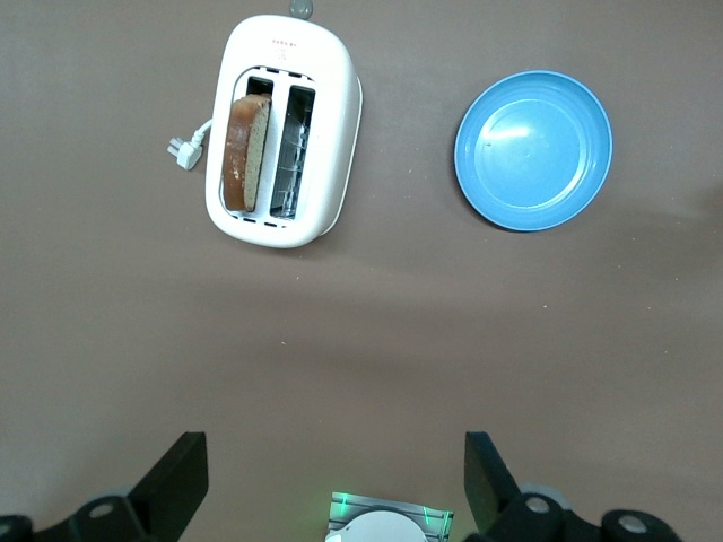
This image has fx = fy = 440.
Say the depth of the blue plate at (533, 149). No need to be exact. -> 57 cm
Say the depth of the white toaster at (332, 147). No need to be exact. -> 43 cm
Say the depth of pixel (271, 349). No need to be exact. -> 65 cm
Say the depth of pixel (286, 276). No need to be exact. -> 62 cm
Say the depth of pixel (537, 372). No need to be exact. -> 64 cm
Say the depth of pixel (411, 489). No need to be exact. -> 69 cm
